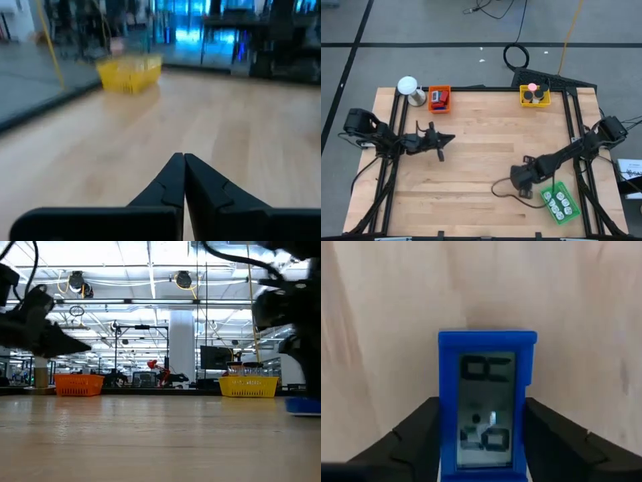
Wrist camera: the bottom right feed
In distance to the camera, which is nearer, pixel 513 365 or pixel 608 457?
pixel 608 457

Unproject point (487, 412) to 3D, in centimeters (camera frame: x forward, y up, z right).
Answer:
(10.1, -1.9, 0.2)

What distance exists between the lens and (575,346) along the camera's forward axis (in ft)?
0.371

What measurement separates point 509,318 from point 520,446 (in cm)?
4.9

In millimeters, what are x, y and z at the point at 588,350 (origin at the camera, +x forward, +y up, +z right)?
(113, 4, 43)

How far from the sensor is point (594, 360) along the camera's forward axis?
0.375 ft

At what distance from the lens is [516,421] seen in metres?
0.101

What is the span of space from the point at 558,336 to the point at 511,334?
2.7 centimetres

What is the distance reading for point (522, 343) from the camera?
0.311ft

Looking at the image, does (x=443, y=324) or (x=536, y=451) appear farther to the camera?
(x=443, y=324)

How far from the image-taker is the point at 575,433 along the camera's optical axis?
0.250 ft

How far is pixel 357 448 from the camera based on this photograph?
0.118 meters

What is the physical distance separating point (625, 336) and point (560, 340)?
2.5cm

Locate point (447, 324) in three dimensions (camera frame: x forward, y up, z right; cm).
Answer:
(11.0, 1.5, -1.4)

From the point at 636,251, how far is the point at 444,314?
77 millimetres

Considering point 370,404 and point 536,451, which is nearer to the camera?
point 536,451

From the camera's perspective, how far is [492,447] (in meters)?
0.103

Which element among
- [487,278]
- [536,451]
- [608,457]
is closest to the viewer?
[608,457]

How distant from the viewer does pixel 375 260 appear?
0.105 m

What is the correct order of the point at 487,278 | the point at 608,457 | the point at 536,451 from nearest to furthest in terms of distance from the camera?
the point at 608,457, the point at 536,451, the point at 487,278

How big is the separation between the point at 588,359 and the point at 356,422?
0.103m

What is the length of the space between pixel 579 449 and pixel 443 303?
0.072 meters

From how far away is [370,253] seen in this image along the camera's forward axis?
0.342 ft
